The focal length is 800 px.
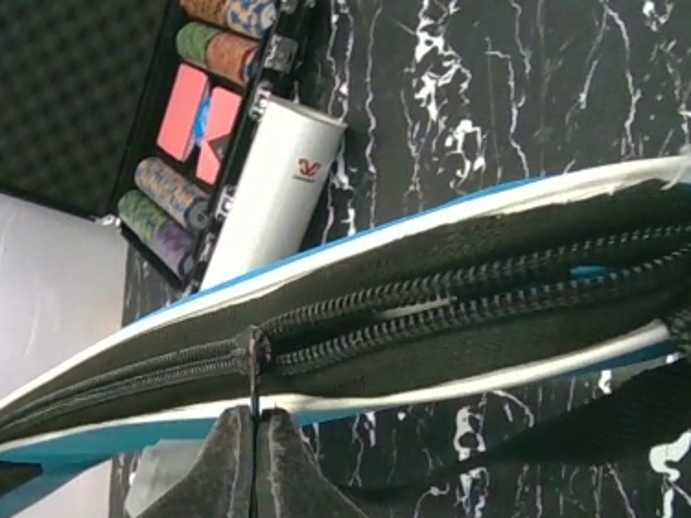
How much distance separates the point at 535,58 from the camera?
1.689 ft

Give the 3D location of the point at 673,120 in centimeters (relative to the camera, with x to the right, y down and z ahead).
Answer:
(16.9, -7.1, 43.6)

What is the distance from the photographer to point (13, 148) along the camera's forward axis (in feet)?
2.791

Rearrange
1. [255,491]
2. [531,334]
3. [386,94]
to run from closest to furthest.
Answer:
[255,491]
[531,334]
[386,94]

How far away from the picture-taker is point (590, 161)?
18.50 inches

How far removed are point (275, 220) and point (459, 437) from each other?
0.228m

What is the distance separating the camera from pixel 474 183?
53.6cm

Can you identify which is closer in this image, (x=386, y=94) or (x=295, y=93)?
(x=386, y=94)

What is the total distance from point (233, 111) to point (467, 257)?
606 millimetres

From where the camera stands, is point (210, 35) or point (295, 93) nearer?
point (295, 93)

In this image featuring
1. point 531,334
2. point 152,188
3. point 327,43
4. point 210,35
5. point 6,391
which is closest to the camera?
point 531,334

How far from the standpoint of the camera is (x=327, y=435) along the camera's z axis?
1.994 ft

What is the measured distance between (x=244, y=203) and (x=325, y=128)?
9.2cm

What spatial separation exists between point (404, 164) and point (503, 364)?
1.431 ft

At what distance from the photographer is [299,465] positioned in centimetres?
10.8

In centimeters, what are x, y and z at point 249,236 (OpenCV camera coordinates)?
(-7.8, -1.7, 63.9)

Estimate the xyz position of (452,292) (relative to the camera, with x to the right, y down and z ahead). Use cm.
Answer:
(2.1, 0.7, 16.3)

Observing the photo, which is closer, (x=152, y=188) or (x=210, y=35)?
(x=210, y=35)

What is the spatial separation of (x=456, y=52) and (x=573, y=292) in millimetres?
436

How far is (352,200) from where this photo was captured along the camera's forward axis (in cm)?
63.0

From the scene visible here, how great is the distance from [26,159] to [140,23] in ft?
0.636

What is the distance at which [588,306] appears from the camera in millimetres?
160

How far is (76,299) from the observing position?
95.4 centimetres
